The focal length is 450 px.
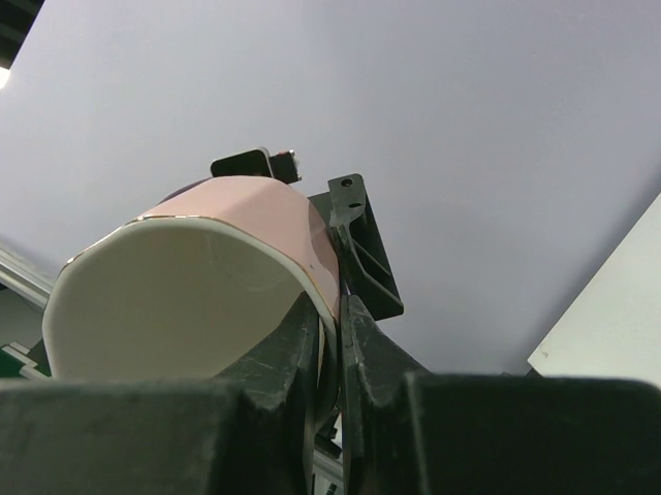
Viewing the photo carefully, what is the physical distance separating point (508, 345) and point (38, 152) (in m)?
0.808

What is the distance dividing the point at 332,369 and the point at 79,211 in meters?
0.708

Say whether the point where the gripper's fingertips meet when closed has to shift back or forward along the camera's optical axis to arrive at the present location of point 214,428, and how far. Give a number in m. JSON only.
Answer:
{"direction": "back", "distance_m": 0.115}

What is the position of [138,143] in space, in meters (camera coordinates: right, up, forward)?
(-0.291, 0.158, 0.685)

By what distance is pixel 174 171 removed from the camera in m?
0.692

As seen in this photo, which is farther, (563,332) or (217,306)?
(563,332)

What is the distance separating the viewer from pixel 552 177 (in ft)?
2.250

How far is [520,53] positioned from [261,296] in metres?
0.639

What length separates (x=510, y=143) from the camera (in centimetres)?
67.8

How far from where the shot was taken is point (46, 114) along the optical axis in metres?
0.680

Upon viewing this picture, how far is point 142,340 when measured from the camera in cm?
15.6

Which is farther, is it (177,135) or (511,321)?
(511,321)

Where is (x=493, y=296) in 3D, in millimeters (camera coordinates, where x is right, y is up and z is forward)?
(265, -80, 723)

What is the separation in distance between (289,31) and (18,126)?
438 millimetres

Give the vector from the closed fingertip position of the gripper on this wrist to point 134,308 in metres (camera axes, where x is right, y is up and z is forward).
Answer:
(-0.065, -0.002, 0.001)

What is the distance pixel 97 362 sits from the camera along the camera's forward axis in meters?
0.139

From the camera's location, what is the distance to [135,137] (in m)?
0.683

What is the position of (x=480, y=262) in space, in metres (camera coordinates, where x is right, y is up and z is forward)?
(0.241, -0.024, 0.712)

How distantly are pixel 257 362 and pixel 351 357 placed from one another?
0.019 meters

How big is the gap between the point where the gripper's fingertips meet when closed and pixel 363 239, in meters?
0.123

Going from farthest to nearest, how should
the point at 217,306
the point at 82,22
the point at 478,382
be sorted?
the point at 82,22 > the point at 217,306 > the point at 478,382

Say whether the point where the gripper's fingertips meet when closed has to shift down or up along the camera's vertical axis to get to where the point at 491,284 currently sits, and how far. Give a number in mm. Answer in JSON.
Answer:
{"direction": "down", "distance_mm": 41}

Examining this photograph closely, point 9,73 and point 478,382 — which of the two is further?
point 9,73

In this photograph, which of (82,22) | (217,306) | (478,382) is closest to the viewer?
(478,382)

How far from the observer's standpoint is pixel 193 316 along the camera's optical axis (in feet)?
0.574

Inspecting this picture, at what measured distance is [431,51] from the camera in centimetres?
65.5

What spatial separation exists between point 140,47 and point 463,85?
0.480 m
